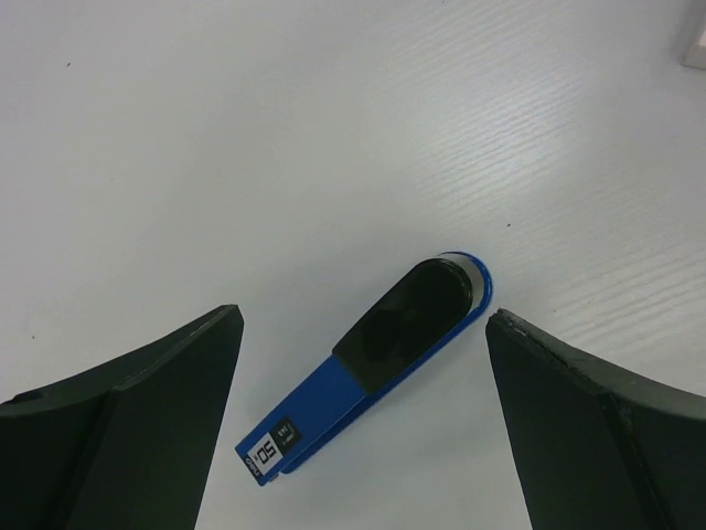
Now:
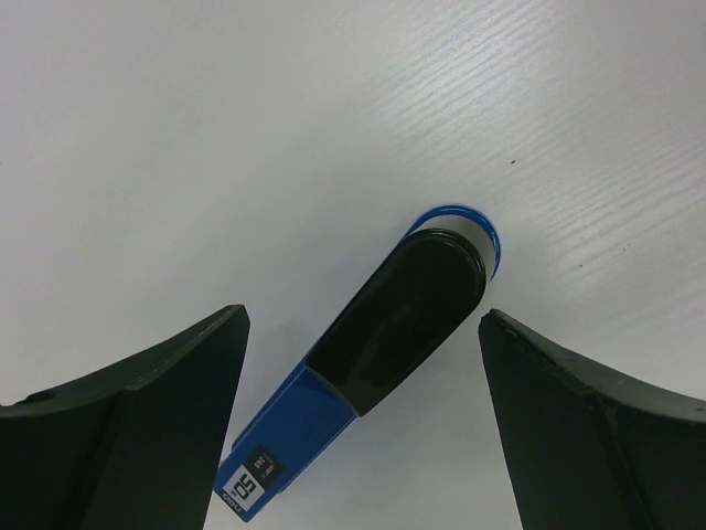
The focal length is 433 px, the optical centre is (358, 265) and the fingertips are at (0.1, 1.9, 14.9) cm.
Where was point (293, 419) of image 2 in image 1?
[316, 395]
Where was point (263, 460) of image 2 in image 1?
[285, 429]
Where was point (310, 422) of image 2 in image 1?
[329, 399]
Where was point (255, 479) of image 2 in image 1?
[276, 446]
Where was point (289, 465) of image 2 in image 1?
[307, 434]
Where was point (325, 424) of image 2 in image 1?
[341, 402]
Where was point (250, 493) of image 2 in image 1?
[270, 457]
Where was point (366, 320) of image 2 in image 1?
[382, 320]
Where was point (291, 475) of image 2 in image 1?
[308, 443]
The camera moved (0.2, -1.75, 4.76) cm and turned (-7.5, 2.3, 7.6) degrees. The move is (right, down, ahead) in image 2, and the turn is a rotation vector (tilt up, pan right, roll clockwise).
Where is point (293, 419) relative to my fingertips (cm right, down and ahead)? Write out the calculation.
In image 1: (316, 395)
Lens distortion: small
Corrected for the turn = (316, 395) rotated by (7.5, -2.3, -7.6) degrees = (313, 341)
Parallax in y = 341 - 419 = -78 px
Pixels from centre = 341 - 265 = 76 px
Depth = (focal length × move down - pixels from centre × move ahead) / parallax = (433 × (-1.75) - 76 × 4.76) / (-78) = (-757.75 - 361.76) / (-78) = -1119.51 / (-78) = 14.4 cm
Right of the camera = (x - centre x) × depth / focal length = (293 - 358) × 14.4 / 433 = -2.2 cm
Down from the camera = (y - centre y) × depth / focal length = (419 - 265) × 14.4 / 433 = 5.1 cm
Offset = (right, down, depth) - fingertips = (-2.2, 5.1, 14.4) - (0.1, 1.9, 14.9) = (-2.3, 3.2, -0.5) cm
If I closed now, would that point be between the fingertips? maybe
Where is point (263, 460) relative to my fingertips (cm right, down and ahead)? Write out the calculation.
In image 1: (285, 429)
Lens distortion: small
Corrected for the turn = (285, 429) rotated by (7.5, -2.3, -7.6) degrees = (288, 377)
Parallax in y = 377 - 460 = -83 px
Pixels from centre = 377 - 265 = 112 px
Depth = (focal length × move down - pixels from centre × move ahead) / parallax = (433 × (-1.75) - 112 × 4.76) / (-83) = (-757.75 - 533.12) / (-83) = -1290.87 / (-83) = 15.6 cm
Right of the camera ≈ -3.5 cm
Down from the camera ≈ 7.1 cm
Offset = (right, down, depth) - fingertips = (-3.5, 7.1, 15.6) - (0.1, 1.9, 14.9) = (-3.6, 5.2, 0.7) cm
If I closed now, would that point be between the fingertips? no
